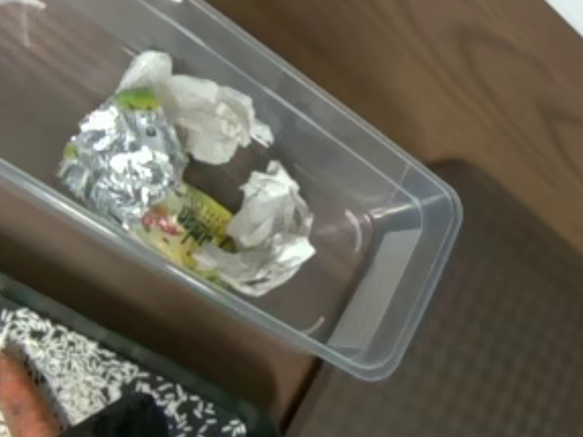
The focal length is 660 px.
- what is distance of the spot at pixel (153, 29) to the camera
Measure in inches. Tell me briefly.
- Roughly 16.4 in from the viewpoint.
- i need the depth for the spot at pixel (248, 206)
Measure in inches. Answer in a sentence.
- It's about 17.7 in away.
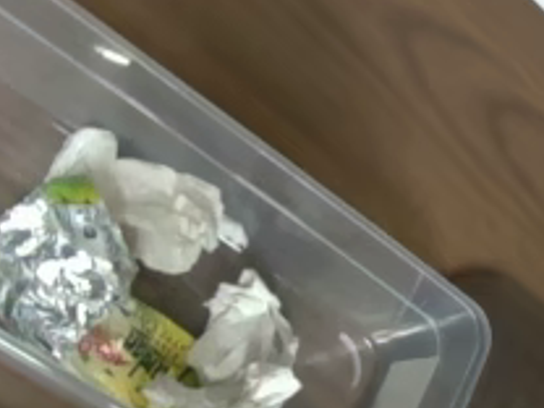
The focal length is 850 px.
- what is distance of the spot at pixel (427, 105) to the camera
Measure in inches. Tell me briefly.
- Roughly 22.0 in from the viewpoint.
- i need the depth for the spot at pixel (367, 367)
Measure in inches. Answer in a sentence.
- It's about 18.9 in away.
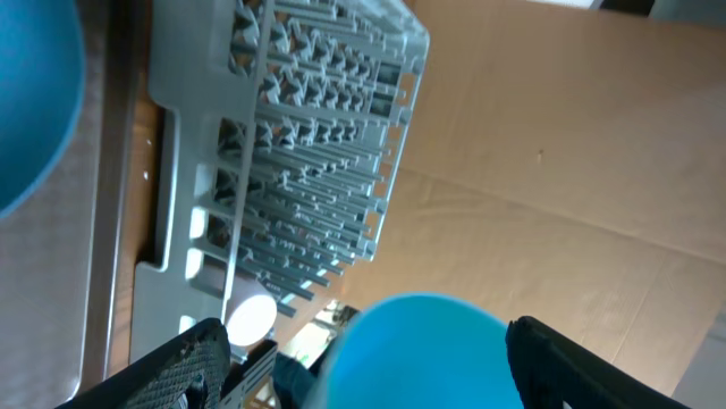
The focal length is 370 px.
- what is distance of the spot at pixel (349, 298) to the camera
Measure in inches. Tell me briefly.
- Roughly 40.2 in from the viewpoint.
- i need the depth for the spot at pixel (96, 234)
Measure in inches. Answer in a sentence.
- It's about 11.6 in away.
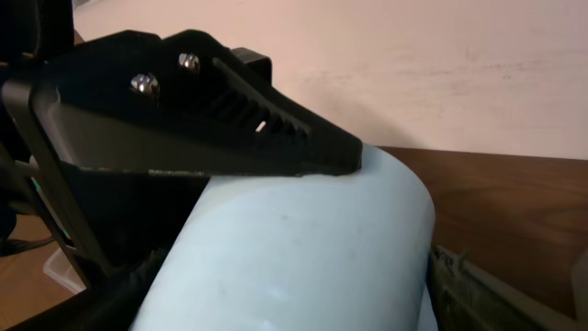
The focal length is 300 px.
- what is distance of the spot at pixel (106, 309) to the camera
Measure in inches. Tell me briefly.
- Roughly 2.6 in from the viewpoint.
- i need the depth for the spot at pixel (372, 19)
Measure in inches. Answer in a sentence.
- It's about 15.5 in away.
